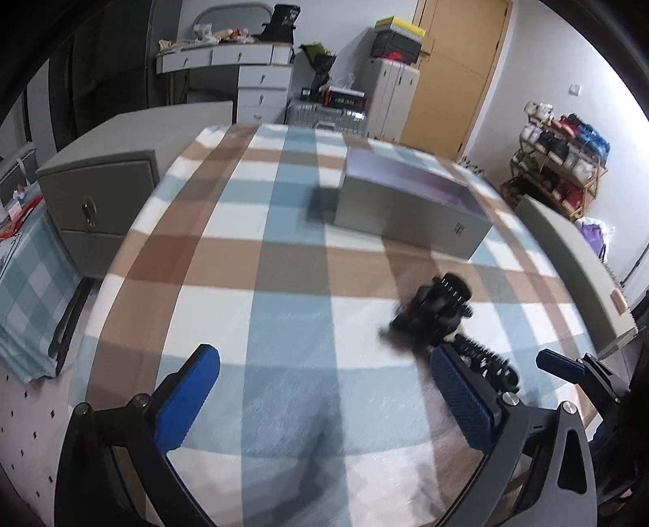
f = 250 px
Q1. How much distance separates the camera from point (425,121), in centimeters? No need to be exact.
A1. about 184 centimeters

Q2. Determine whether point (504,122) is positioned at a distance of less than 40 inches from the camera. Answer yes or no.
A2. no

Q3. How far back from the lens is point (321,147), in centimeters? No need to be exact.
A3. about 44 centimeters

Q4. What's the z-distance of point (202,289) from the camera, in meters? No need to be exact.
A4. about 0.19 meters

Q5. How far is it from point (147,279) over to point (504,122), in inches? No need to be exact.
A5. about 102 inches

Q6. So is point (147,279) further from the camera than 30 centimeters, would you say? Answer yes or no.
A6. no

